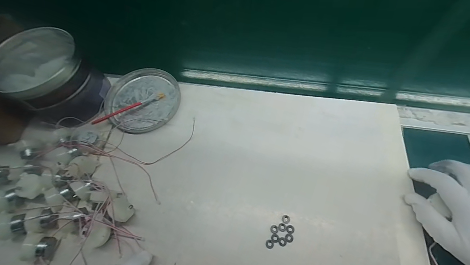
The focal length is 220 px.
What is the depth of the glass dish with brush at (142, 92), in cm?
40.9
